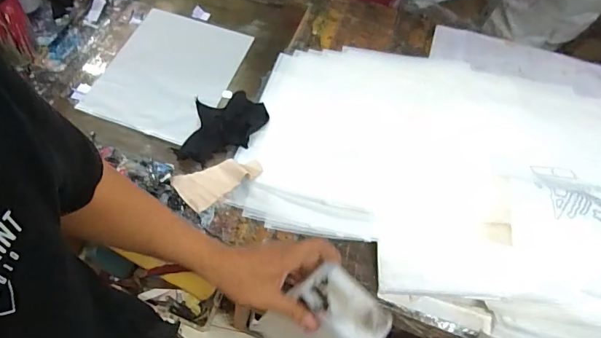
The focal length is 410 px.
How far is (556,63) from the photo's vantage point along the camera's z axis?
1151 mm

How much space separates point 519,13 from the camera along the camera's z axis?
2.328 metres

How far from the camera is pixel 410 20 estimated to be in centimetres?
109.4

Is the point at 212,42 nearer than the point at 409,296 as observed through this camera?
No

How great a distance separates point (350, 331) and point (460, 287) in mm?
315

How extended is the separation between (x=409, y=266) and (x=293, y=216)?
210 mm

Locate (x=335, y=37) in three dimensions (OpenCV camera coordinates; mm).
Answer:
(78, -325, 1050)

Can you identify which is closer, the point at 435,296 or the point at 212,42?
the point at 435,296

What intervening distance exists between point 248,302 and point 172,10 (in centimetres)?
83.0

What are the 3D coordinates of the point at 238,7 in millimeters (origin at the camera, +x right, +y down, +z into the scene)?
(-165, -414, 1051)

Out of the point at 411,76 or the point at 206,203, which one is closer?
the point at 206,203

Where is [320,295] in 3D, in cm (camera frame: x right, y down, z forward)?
(1.8, 13.5, 44.0)

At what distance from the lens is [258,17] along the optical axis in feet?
3.411

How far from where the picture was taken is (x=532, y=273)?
2.177ft

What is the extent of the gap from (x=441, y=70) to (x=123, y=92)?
716mm

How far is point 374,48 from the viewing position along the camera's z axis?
3.513 ft

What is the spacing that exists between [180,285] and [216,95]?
81.1 cm

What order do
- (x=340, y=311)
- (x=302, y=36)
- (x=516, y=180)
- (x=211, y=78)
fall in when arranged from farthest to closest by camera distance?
1. (x=302, y=36)
2. (x=211, y=78)
3. (x=516, y=180)
4. (x=340, y=311)

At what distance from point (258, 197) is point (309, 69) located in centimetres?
36.7

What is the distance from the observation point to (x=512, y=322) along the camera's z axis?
696mm

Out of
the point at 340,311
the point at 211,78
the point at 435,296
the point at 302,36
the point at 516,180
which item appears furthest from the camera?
the point at 302,36

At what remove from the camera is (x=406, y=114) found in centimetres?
96.1

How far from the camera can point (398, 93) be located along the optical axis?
0.972 m
